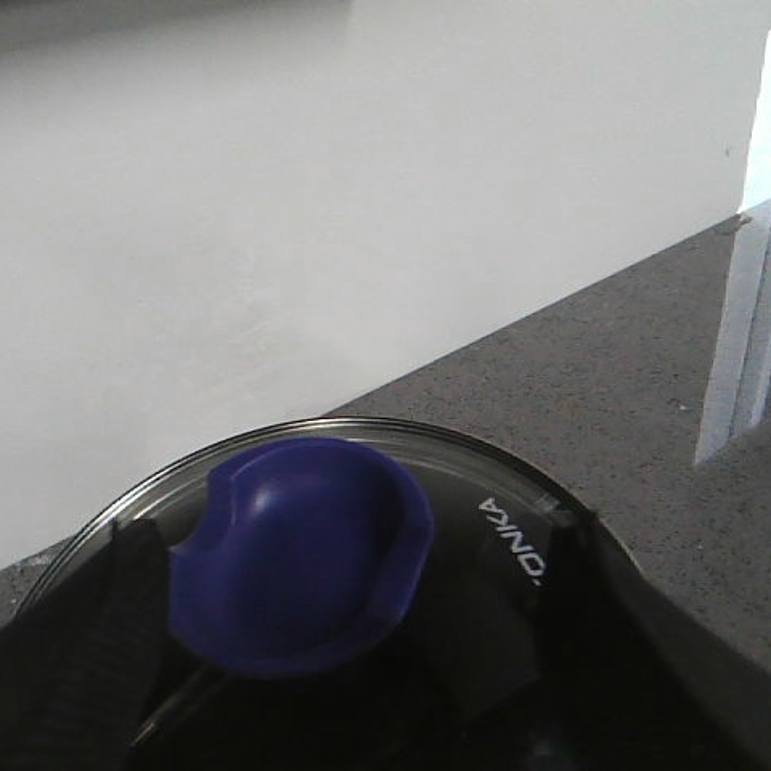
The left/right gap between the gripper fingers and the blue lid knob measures 0.012 m left.
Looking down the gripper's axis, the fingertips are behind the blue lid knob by 0.045 m.
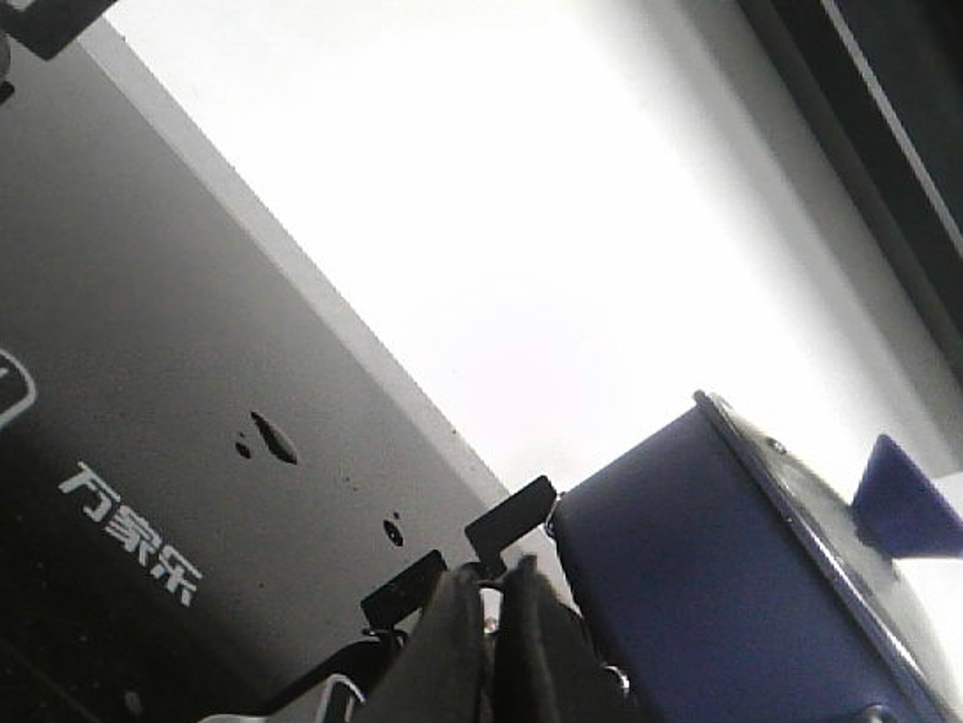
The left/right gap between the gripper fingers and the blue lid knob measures 0.164 m right.
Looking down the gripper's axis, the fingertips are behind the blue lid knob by 0.206 m.
